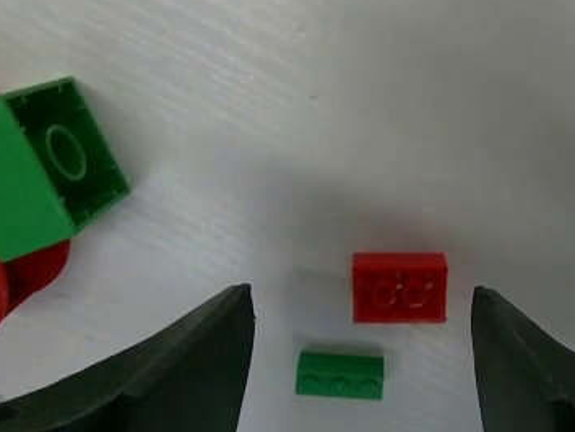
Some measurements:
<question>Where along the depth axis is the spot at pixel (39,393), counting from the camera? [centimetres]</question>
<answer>9.1 cm.</answer>
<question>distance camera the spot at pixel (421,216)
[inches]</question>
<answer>6.3 in.</answer>
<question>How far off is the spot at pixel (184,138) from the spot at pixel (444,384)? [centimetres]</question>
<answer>9.7 cm.</answer>
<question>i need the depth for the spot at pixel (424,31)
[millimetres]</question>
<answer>146 mm.</answer>
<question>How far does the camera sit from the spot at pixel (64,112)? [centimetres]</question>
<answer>15.7 cm.</answer>
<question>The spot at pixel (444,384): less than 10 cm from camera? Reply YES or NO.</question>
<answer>NO.</answer>
